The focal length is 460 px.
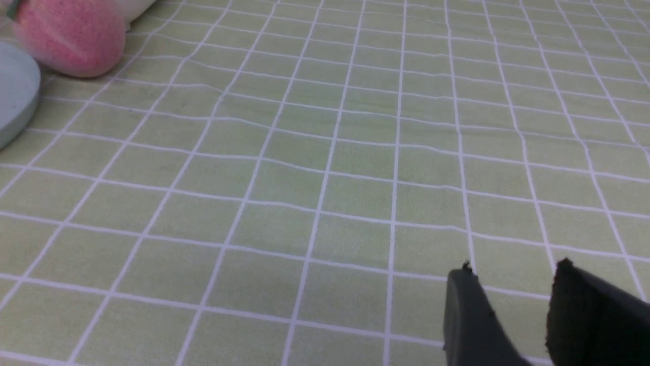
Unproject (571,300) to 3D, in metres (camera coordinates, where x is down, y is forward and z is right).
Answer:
(0.023, 0.099, 0.050)

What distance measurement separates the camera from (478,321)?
88 mm

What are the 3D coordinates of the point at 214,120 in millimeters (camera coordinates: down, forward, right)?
(-54, 351, -92)

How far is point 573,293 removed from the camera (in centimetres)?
9.8

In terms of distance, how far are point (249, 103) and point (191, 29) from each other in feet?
0.475

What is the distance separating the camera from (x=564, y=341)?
0.103m

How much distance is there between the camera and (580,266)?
0.270 metres

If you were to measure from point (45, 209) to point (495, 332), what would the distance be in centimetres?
28.0

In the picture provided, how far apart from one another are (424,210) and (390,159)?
2.09 inches

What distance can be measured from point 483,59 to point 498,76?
3.2cm

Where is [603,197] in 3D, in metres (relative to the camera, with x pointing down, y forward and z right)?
(0.004, 0.312, 0.181)

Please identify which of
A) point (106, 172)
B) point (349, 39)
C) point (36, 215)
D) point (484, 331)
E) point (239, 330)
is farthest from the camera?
point (349, 39)

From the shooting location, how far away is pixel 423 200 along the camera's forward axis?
0.302 metres

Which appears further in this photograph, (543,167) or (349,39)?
(349,39)

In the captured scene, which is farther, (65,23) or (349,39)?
(349,39)

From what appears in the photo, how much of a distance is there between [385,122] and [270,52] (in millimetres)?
144

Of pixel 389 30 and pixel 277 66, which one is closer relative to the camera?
pixel 277 66

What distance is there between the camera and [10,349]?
214mm

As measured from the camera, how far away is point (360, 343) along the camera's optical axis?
0.227 metres

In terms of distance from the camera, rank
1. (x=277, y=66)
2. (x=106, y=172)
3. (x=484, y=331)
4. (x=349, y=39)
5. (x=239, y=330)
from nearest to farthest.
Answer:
(x=484, y=331), (x=239, y=330), (x=106, y=172), (x=277, y=66), (x=349, y=39)

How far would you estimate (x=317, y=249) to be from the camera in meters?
0.268

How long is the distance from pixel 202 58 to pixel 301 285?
0.260 metres

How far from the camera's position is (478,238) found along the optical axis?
0.920 ft
